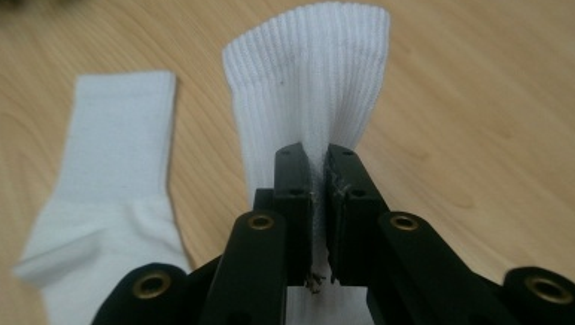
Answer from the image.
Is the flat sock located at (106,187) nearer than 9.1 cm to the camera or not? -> no
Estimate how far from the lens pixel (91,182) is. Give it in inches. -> around 8.2 in
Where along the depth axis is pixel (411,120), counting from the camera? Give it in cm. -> around 24.4 cm
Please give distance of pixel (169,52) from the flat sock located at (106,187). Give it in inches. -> around 4.6 in
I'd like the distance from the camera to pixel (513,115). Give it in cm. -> around 25.1 cm
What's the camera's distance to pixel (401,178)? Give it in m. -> around 0.224 m
